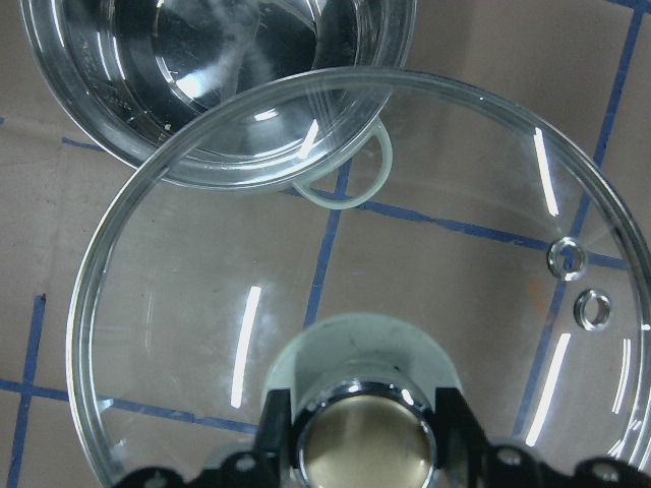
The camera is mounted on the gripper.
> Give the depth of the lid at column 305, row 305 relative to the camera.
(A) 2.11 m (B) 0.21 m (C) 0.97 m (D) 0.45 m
D
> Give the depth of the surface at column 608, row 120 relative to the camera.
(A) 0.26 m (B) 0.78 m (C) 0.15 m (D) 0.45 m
D
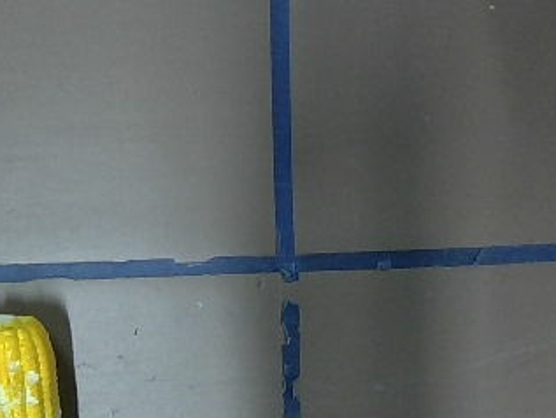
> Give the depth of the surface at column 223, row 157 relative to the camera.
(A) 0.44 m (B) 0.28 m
A
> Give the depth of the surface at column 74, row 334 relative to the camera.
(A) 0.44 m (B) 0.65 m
A
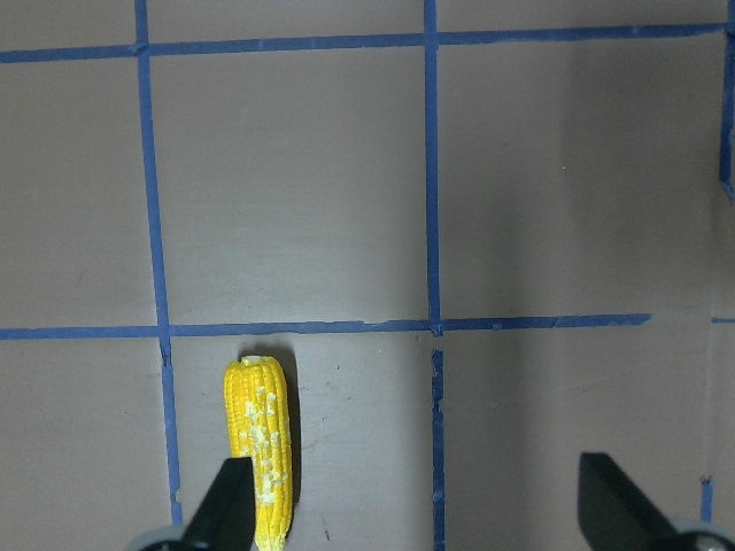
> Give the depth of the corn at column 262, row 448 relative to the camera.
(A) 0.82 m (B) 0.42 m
B
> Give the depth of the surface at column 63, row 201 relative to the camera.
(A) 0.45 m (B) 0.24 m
A
